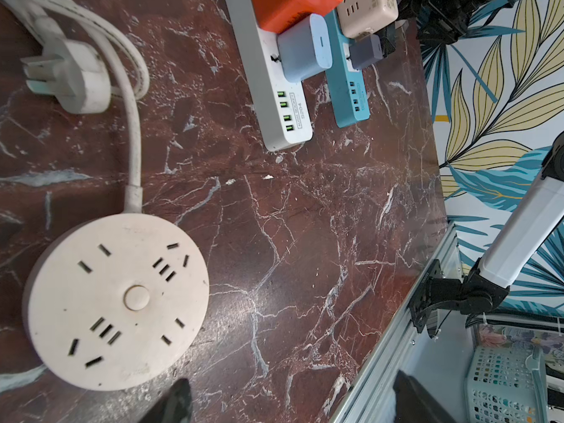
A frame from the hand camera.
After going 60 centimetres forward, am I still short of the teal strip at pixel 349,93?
no
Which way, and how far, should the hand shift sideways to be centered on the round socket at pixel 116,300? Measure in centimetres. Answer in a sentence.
The left/right displacement of the round socket at pixel 116,300 relative to the tool tip is 10.6 centimetres left.
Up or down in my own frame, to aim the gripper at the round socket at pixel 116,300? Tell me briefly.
Move down.
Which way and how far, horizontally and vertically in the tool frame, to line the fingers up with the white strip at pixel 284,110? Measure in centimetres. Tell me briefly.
Shift 1.0 centimetres left and 6.1 centimetres up.
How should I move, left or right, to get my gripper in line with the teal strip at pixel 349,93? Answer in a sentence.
For alignment with the teal strip at pixel 349,93, the direction of travel is right.
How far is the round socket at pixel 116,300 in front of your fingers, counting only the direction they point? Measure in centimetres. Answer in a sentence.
In the pointing direction, the distance still to close between the jaws and the round socket at pixel 116,300 is 6.9 centimetres.
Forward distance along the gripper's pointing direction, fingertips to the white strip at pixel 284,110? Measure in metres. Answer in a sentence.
The remaining forward travel before the fingers are even with the white strip at pixel 284,110 is 0.241 metres.
